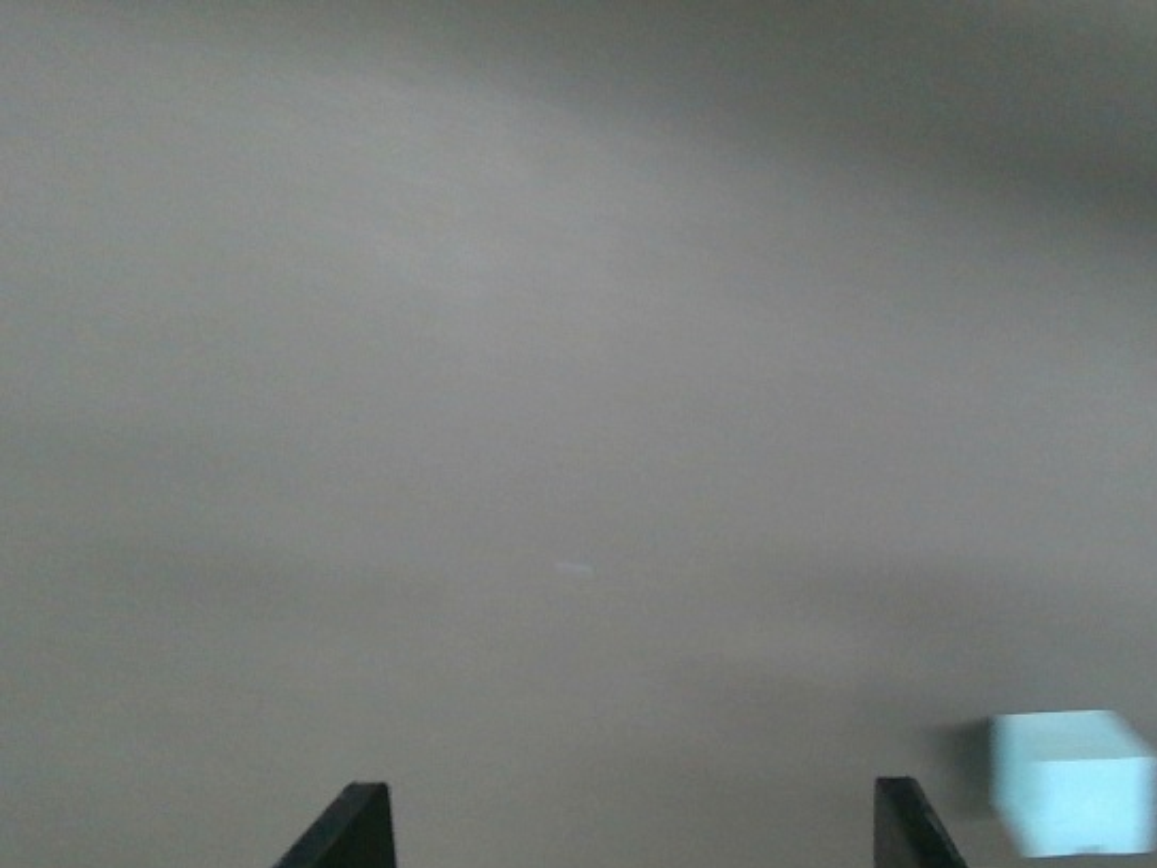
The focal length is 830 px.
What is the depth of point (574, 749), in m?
0.513
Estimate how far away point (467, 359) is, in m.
0.471
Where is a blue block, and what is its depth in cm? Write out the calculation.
Pixel: (1077, 777)
Edges: (1076, 713), (1076, 854)
Size in the image = 854 − 713 = 141 px
Physical size ≈ 8.1 cm
Distance = focal length × physical size / size in the image = 830 × 8.1 / 141 = 47.7 cm
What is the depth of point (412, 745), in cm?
51.8
